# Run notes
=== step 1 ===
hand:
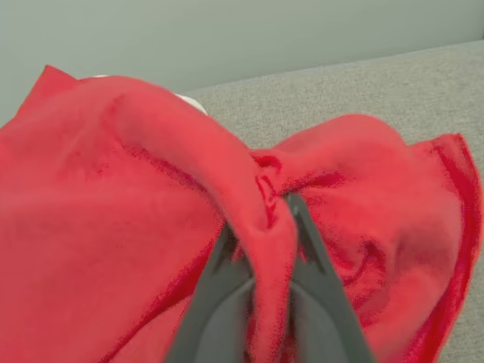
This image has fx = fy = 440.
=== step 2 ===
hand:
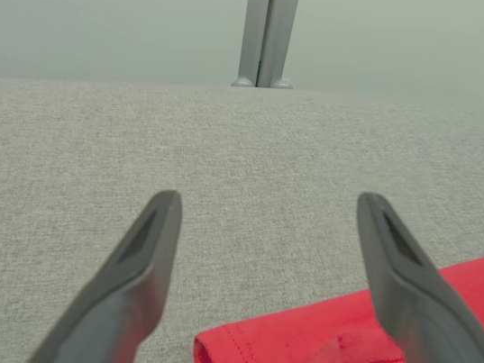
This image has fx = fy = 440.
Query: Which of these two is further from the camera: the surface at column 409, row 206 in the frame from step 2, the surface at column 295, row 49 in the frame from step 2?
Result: surface at column 295, row 49 in the frame from step 2
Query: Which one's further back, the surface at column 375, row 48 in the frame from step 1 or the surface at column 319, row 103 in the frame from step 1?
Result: surface at column 375, row 48 in the frame from step 1
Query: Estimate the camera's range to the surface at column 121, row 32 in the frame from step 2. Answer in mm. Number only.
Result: 643
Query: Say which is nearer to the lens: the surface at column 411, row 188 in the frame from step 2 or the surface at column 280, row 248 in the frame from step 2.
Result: surface at column 280, row 248 in the frame from step 2
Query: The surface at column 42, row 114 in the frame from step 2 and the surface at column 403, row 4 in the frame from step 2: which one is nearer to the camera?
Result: surface at column 42, row 114 in the frame from step 2
